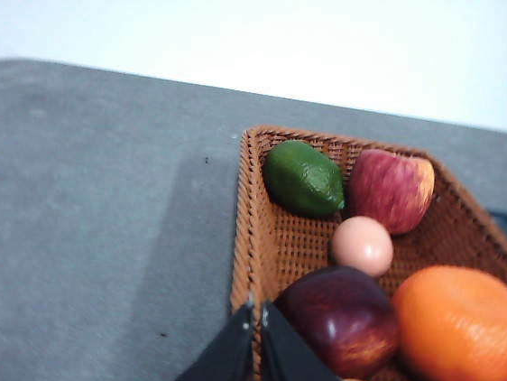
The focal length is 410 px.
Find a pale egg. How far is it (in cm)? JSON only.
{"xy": [363, 244], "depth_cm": 29.6}
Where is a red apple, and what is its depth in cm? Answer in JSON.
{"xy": [392, 190], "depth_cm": 33.4}
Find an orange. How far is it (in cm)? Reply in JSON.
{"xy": [465, 328], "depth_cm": 21.0}
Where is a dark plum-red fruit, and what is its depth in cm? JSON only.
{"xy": [343, 319], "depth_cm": 20.0}
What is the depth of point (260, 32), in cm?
64.9
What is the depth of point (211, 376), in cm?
8.4
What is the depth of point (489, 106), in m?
0.725
